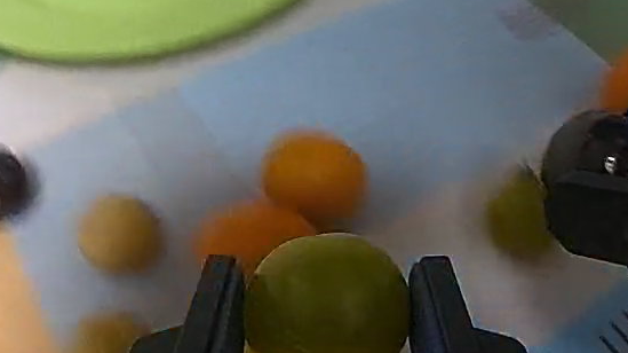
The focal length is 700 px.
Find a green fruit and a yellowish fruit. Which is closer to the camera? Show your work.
Green fruit: at (324, 304), depth ≈ 11.0 cm
Yellowish fruit: at (120, 232), depth ≈ 21.5 cm
Compare the depths: 11.0 < 21.5
Closer: green fruit
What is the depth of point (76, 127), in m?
0.27
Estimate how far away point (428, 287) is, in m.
0.11
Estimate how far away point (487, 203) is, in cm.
22.8
